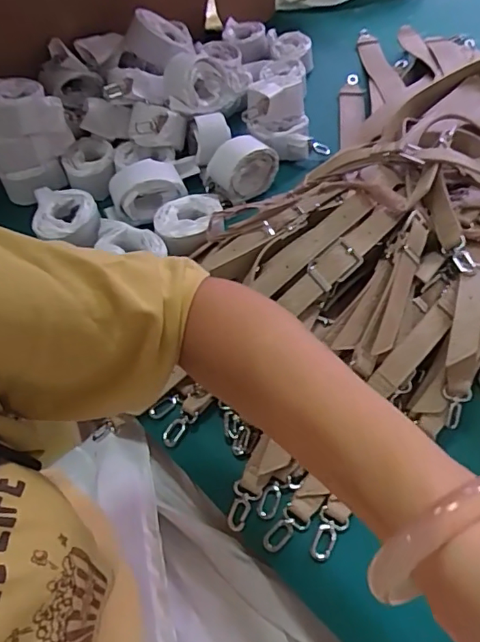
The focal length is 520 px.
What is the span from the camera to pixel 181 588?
47.7 centimetres

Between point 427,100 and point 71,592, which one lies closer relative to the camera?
point 71,592

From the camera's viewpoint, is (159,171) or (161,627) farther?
(159,171)

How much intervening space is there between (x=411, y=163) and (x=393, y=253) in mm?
125

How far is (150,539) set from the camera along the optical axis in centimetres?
48.3

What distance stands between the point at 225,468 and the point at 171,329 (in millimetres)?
255

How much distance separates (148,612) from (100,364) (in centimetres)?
26.0

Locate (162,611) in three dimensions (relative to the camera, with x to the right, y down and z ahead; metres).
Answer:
(-0.065, 0.242, 0.447)

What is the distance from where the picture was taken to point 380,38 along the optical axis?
102.0cm

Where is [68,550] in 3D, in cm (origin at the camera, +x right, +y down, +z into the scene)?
(-8.8, 11.8, 27.4)

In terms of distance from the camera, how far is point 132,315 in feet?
0.971

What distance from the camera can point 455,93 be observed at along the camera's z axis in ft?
2.379

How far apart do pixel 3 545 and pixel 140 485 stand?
10.90 inches

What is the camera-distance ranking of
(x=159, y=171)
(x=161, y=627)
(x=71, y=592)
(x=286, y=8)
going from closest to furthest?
(x=71, y=592) < (x=161, y=627) < (x=159, y=171) < (x=286, y=8)

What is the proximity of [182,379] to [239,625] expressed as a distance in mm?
227

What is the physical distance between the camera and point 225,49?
93.2cm

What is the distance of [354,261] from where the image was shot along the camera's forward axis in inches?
19.88

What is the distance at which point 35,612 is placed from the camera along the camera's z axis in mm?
249

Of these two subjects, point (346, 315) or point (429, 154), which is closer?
point (346, 315)

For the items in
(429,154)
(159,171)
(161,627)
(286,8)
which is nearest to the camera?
(161,627)

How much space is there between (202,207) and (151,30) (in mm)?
340

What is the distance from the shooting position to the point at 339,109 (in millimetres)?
882

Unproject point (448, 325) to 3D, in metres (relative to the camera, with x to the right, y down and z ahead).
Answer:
(0.200, 0.004, 0.500)
